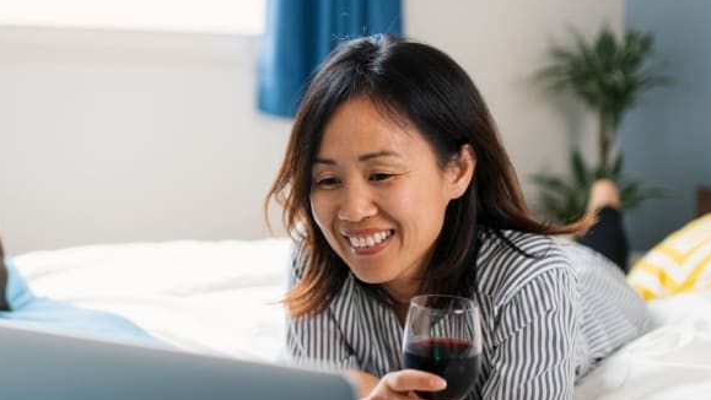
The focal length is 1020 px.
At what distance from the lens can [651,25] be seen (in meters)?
4.27

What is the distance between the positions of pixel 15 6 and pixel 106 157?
0.59 metres

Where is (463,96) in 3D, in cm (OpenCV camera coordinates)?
(14, -14, 139)

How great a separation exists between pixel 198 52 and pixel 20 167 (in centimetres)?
74

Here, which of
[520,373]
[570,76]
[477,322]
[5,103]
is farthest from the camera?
[570,76]

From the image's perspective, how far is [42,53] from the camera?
3.29m

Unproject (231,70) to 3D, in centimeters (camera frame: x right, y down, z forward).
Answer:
(-45, -46, 365)

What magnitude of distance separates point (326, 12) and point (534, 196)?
136cm

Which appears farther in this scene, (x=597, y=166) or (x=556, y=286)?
(x=597, y=166)

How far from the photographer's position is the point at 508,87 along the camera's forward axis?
14.0ft

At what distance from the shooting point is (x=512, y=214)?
147 centimetres

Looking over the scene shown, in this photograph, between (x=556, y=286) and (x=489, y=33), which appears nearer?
(x=556, y=286)

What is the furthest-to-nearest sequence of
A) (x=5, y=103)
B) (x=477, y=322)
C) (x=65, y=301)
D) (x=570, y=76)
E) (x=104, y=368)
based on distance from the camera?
1. (x=570, y=76)
2. (x=5, y=103)
3. (x=65, y=301)
4. (x=477, y=322)
5. (x=104, y=368)

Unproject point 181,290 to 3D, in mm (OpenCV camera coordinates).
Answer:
(-390, 202, 2256)

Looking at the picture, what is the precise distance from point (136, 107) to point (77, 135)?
23 cm

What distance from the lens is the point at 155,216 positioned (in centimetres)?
358

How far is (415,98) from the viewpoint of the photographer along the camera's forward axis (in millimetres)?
1328

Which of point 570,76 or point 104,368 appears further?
point 570,76

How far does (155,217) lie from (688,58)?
2.14 meters

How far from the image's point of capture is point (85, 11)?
3.54 metres

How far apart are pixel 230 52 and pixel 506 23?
123 centimetres

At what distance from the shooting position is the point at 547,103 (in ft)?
14.4

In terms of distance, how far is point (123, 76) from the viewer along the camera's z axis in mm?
3444
